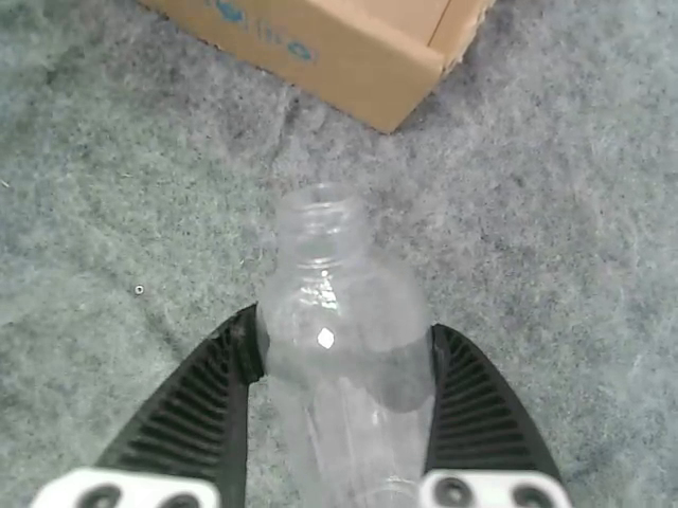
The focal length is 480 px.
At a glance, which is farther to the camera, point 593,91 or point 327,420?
point 593,91

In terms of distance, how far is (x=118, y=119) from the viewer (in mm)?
165

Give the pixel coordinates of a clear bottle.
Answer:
[341,266]

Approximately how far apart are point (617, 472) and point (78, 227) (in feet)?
0.70

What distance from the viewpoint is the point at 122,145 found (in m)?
0.16

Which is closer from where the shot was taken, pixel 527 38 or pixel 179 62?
pixel 179 62

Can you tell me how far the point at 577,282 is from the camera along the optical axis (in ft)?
0.62

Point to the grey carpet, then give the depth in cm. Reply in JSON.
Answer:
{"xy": [551, 212], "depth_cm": 19.1}

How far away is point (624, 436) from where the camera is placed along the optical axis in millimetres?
186

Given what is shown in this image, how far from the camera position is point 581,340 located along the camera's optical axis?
0.19 metres

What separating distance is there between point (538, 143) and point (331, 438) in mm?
140

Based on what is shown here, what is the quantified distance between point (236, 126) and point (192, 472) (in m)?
0.12

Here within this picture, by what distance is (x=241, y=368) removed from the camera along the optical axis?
0.386ft

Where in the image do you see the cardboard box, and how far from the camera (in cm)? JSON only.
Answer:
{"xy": [319, 54], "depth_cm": 14.3}

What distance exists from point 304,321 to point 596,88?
0.17 meters

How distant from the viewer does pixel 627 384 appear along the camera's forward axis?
188 millimetres

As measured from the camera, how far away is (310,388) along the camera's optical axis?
12.9 cm

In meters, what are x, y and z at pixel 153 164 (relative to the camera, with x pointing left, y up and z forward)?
(0.068, 0.031, 0.165)

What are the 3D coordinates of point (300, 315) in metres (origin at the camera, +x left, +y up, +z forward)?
(0.013, -0.016, 0.126)

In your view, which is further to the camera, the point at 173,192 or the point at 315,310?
the point at 173,192
